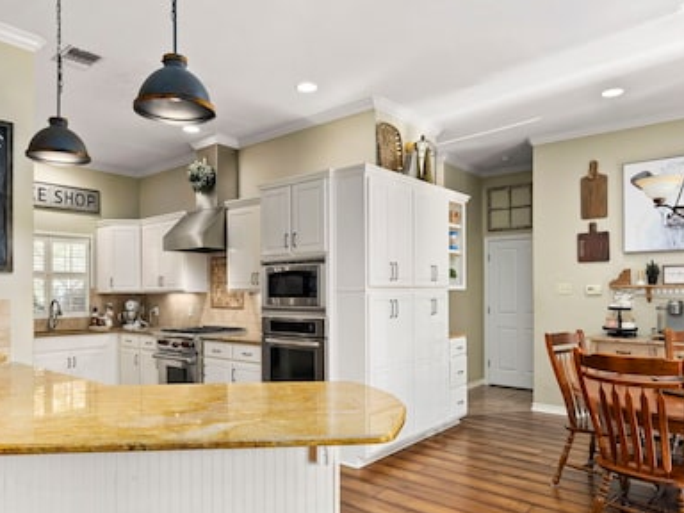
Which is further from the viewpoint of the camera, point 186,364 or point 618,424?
point 186,364

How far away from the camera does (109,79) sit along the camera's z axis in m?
4.15

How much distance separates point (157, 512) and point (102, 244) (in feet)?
17.8

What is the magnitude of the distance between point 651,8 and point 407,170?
2073mm

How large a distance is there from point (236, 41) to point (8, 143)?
1.57 meters

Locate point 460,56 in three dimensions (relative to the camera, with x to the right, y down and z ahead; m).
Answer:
(0.85, -1.43, 3.90)

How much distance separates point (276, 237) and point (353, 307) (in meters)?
0.98

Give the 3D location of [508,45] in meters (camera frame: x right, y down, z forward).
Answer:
(1.14, -1.44, 3.75)

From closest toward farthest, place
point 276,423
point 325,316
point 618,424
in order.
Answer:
point 276,423
point 618,424
point 325,316

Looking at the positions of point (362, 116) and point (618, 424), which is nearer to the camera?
point (618, 424)

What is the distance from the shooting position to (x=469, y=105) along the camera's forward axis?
4.91 metres

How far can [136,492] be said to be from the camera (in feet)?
5.47

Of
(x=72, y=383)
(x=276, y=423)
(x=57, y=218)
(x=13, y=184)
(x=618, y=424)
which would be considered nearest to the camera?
(x=276, y=423)

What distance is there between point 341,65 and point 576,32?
1599 mm

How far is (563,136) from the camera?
568 centimetres

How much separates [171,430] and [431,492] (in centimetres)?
238

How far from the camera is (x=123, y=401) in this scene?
180cm

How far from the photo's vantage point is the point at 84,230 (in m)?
6.46

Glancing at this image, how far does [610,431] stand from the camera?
2.62 meters

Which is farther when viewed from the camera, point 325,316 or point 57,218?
point 57,218

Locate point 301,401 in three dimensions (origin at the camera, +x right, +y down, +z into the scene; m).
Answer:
(-0.14, 0.52, 1.81)

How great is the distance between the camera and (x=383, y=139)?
4.72m

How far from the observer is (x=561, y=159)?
572 centimetres
